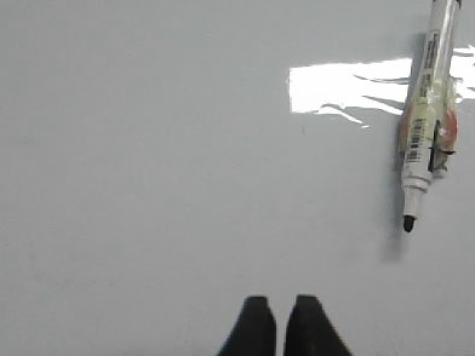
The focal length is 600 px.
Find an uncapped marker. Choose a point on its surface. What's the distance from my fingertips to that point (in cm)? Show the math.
Where the fingertips would meet: pixel (278, 339), depth ≈ 11.6 cm
Uncapped marker: pixel (427, 109), depth ≈ 29.9 cm
Ahead = object depth − fingertip depth = 29.9 − 11.6 = 18.3 cm
Right of the fingertips ≈ 7.3 cm
Down from the fingertips ≈ -6.3 cm
Distance = √(ahead² + right² + down²) = √(18.3² + 7.3² + (-6.3)²) = 20.7 cm
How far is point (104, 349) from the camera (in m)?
0.280
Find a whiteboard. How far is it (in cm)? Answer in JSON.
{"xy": [74, 144], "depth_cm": 31.5}
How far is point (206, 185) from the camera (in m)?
0.309
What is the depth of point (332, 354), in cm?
9.0
